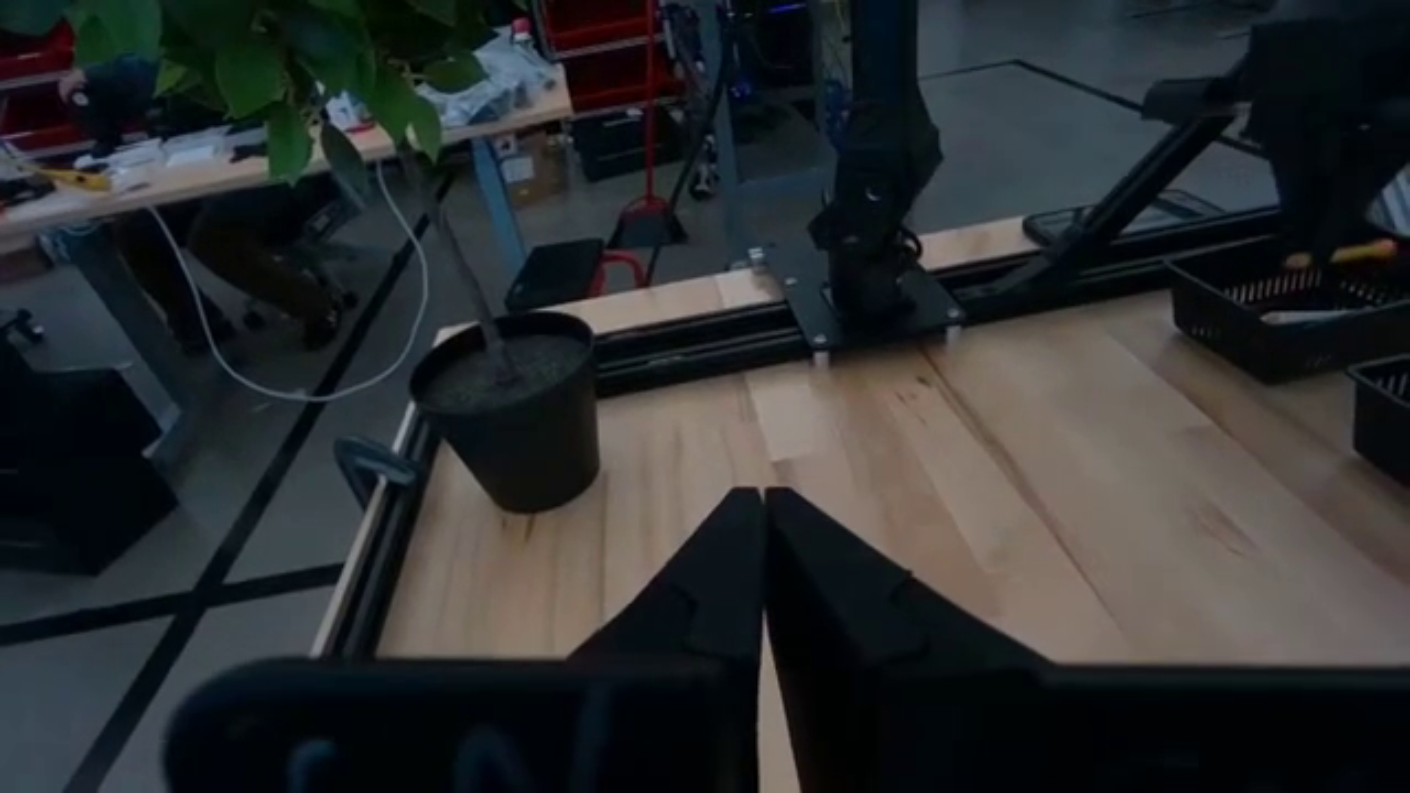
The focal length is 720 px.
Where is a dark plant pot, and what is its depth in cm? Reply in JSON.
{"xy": [521, 432], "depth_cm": 43.0}
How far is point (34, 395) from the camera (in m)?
1.617
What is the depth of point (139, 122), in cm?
213.6
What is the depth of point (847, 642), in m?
0.064
